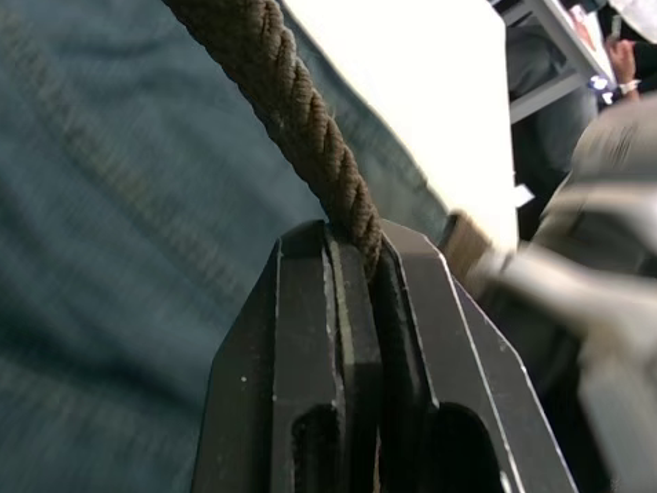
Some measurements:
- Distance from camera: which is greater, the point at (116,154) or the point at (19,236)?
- the point at (116,154)
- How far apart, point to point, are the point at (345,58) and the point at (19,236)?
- 23.7 cm
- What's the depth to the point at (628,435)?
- 10.5 cm
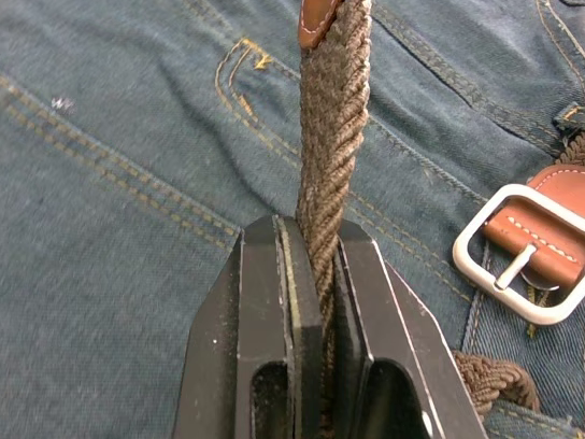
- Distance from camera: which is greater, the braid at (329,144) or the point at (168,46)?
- the point at (168,46)
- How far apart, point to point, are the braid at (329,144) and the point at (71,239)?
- 10.3 cm
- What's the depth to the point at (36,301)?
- 12.6 cm
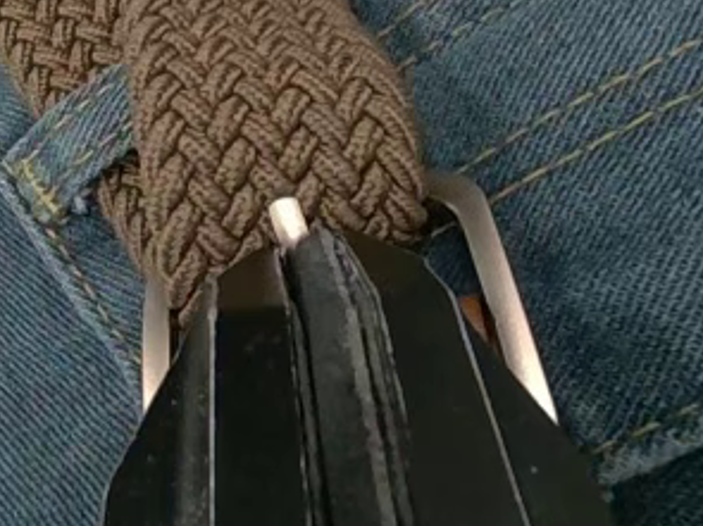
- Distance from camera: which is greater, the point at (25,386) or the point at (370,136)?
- the point at (25,386)
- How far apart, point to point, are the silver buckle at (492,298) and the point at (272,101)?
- 3.1 cm
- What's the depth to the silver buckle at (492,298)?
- 9.7 cm
